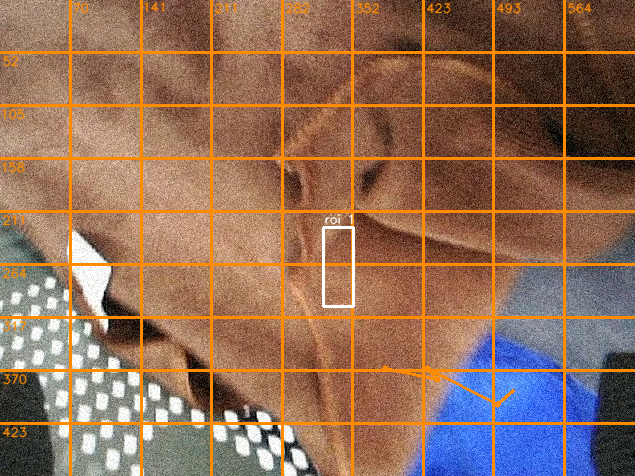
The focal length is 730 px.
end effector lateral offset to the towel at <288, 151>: Left by 6 millimetres.
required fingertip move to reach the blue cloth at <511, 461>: Right by 69 millimetres, down by 94 millimetres and forward by 104 millimetres.
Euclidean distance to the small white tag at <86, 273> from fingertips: 201 millimetres.
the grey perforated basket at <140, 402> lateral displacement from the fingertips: Left by 63 millimetres.
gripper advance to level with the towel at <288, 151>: 84 millimetres.
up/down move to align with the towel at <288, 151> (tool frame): Up by 22 millimetres.
